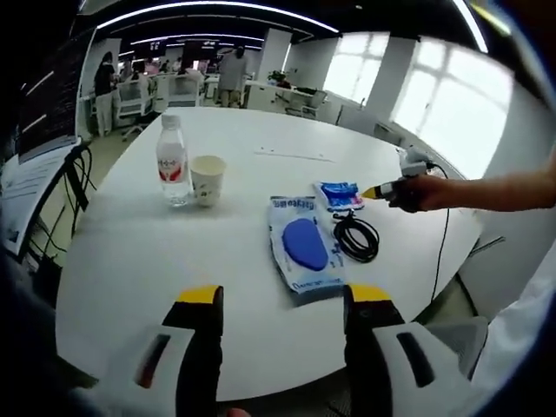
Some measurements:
### Could you estimate how far the table at (139,252) is from the camera? Use cm. Format: JSON
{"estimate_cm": 22}

### What distance is the spot at pixel (388,313) from the camera at? Use cm. Format: JSON
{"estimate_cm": 7}

### Compute the depth of the spot at pixel (393,92) in camera coordinates. Use cm. Format: JSON
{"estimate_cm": 214}

### Let me know the depth of the spot at pixel (257,87). Use cm. Format: JSON
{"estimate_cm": 262}

